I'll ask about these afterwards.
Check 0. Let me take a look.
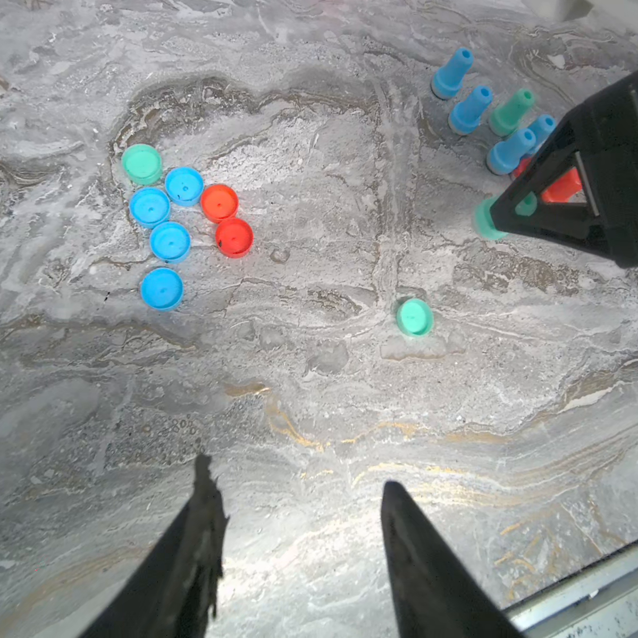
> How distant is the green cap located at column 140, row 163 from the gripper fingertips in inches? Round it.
9 inches.
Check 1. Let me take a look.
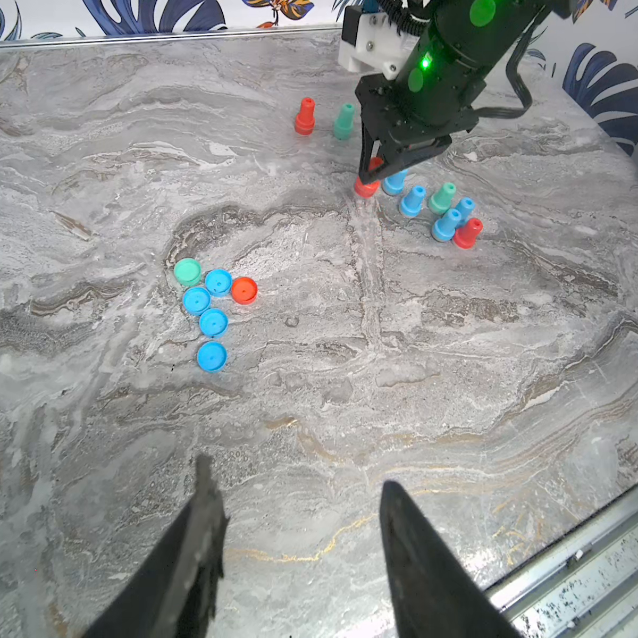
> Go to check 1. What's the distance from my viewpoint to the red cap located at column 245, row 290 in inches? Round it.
14 inches.
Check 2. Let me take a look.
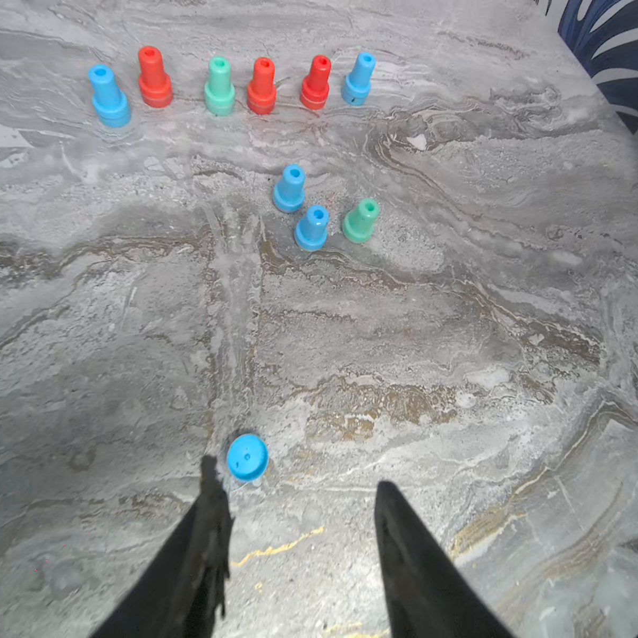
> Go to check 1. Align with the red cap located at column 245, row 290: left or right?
Left.
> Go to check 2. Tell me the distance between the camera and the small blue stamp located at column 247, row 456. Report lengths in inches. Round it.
9 inches.
